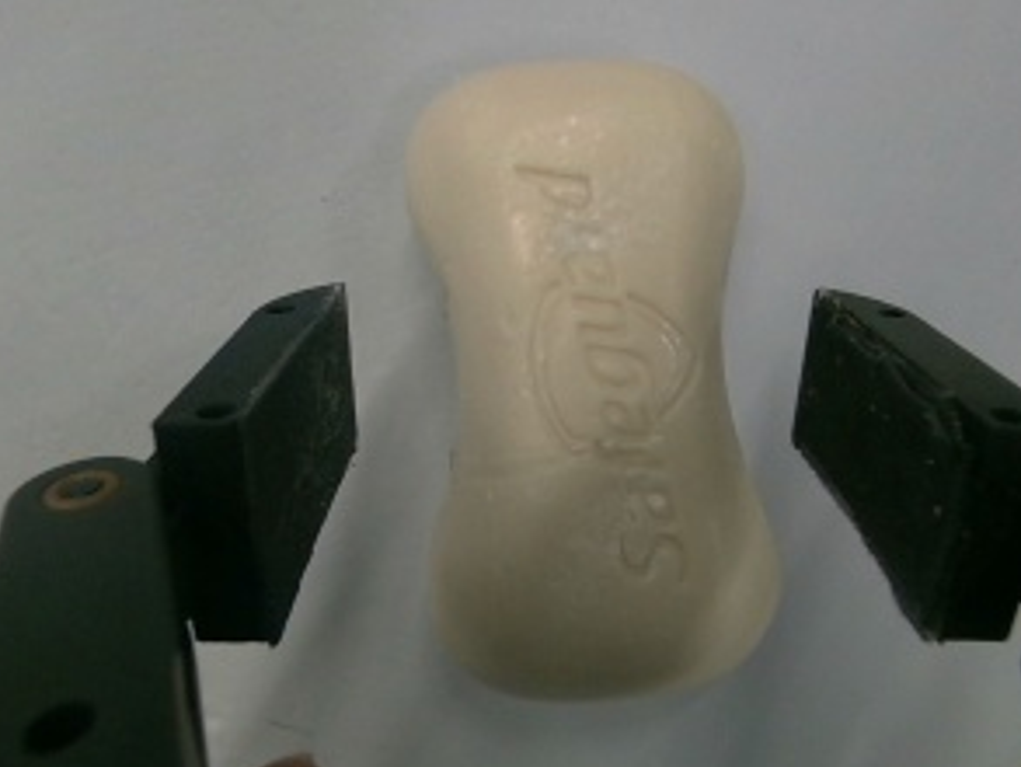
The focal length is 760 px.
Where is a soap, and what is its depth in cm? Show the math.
Position in the image: (604, 545)
Edge pixels: (574, 64), (612, 694)
Span in pixels = sqrt((612 - 574)^2 + (694 - 64)^2) = 631 px
Physical span: about 8.8 cm
Distance = focal length * physical span / span in pixels = 760 * 8.8 / 631 = 10.6 cm
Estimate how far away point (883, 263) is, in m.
0.138
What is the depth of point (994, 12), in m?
0.143
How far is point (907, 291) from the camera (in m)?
0.138
